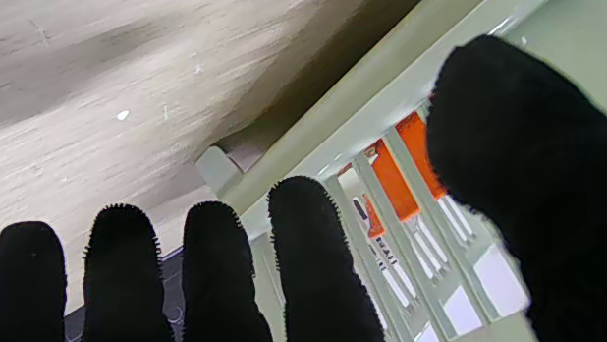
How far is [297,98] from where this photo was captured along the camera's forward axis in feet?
1.202

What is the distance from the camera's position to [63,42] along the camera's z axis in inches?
5.94

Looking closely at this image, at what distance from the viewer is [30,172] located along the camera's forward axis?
8.01 inches

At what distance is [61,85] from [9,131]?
0.025 metres

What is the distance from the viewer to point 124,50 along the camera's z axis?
0.176 metres

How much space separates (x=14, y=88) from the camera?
0.499ft

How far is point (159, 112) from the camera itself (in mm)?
239

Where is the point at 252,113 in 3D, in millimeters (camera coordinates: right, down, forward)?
(-32, -35, 328)

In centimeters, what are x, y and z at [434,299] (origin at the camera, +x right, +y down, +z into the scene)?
(5.4, 5.5, 23.7)

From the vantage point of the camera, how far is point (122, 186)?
0.950 feet

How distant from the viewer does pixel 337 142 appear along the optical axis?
25.6cm

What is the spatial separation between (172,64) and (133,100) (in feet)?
0.073

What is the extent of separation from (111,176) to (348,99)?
0.124 metres

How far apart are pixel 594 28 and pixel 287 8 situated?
4.45 inches

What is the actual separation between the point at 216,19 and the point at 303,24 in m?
0.068

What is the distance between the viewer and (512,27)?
0.711ft

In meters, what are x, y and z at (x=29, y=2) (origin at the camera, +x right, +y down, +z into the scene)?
(-0.069, -0.043, 0.128)

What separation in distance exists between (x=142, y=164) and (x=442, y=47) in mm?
159
